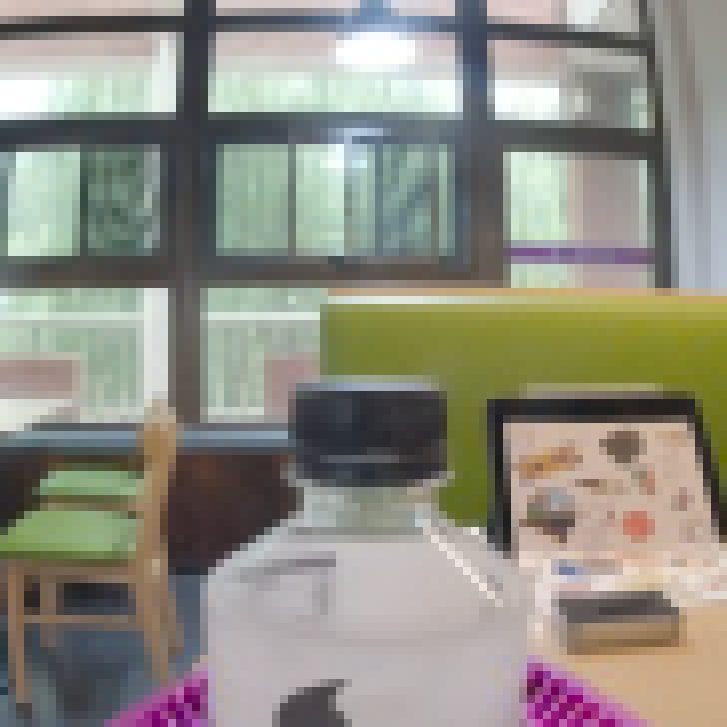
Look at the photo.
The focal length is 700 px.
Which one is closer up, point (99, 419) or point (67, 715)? Point (67, 715)
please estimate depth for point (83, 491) 2.30 meters
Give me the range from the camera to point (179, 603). 2.49 meters
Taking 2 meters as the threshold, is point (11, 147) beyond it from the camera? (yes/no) Yes
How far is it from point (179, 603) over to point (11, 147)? 2.15 meters
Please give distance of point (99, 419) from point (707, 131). 3.08 meters
